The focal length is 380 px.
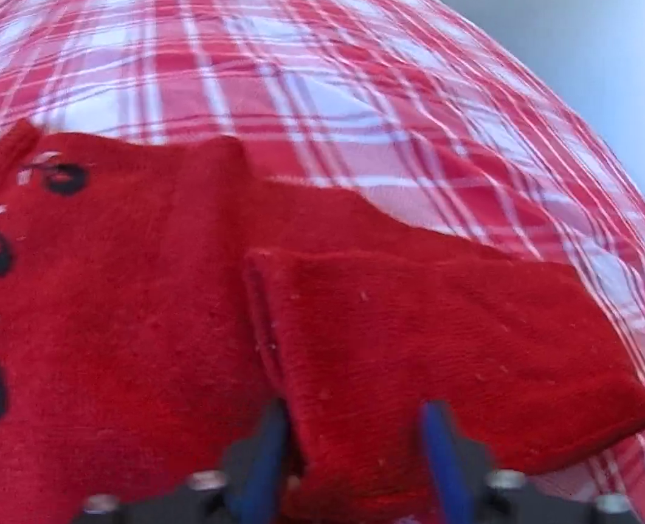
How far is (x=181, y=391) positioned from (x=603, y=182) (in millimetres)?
467

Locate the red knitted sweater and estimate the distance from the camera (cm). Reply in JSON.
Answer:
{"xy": [430, 364], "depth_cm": 12.4}

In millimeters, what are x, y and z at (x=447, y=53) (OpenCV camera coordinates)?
(154, -281, 416)

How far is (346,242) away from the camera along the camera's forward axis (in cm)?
16.8

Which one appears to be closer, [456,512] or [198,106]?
[456,512]

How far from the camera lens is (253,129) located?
8.37 inches

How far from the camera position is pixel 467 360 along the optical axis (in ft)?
0.42

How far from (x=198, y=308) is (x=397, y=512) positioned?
0.10 meters

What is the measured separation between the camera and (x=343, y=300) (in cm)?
13.0

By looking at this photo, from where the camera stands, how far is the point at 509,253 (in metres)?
0.20

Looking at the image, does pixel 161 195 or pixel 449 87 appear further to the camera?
pixel 449 87

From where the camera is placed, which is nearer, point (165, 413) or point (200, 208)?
point (165, 413)

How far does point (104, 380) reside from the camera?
105mm

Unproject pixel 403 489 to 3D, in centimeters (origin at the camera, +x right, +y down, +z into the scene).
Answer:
(2.4, 6.9, 9.6)

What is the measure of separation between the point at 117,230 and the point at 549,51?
1.69 metres

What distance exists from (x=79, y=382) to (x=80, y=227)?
0.239 ft

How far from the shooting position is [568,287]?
0.560 feet

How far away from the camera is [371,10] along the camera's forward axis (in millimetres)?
460
